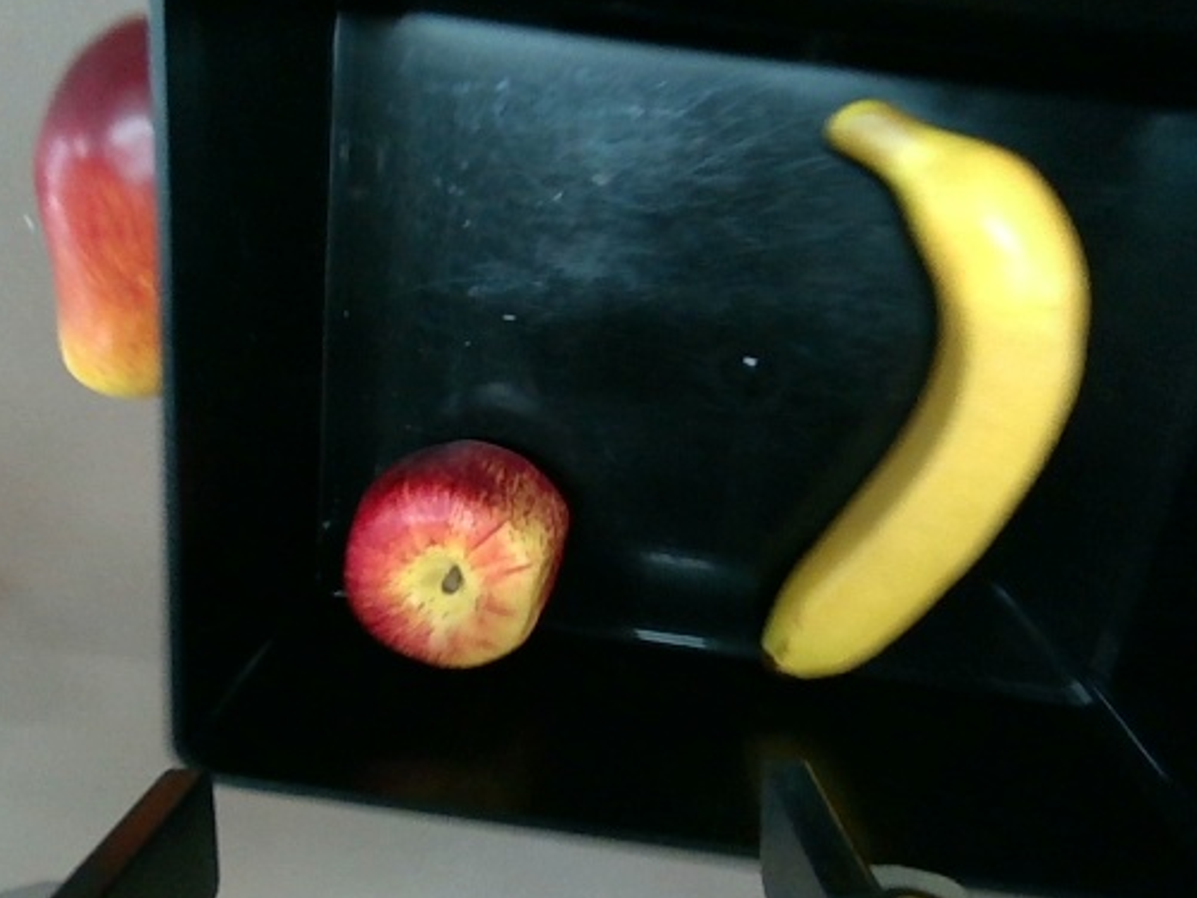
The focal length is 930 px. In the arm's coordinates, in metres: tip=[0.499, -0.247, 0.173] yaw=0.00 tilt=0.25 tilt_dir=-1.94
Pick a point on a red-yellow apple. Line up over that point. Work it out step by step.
Red-yellow apple: pixel (455, 552)
Going straight down, the gripper lands at: (566, 452)
Error right in the picture ≈ -0.029 m
Error up in the picture ≈ -0.010 m
Picture right, in the arm's axes = (cos(yaw), sin(yaw)) = (cos(0.00), sin(0.00)) = (1.000, 0.000)
Picture up, in the arm's axes = (-sin(yaw), cos(yaw)) = (0.000, 1.000)
Move = error right × picture right + error up × picture up = -0.029 × (1.000, 0.000) + (-0.010) × (0.000, 1.000) = (-0.029, -0.010) m
Goal = tip + move = (0.499, -0.247) + (-0.029, -0.010) = (0.470, -0.257) m
Distance to move = √((-0.029)² + (-0.010)²) = 0.031 m
Lined up before moving (within 0.02 m)? 0.031 ≥ 0.02, so no
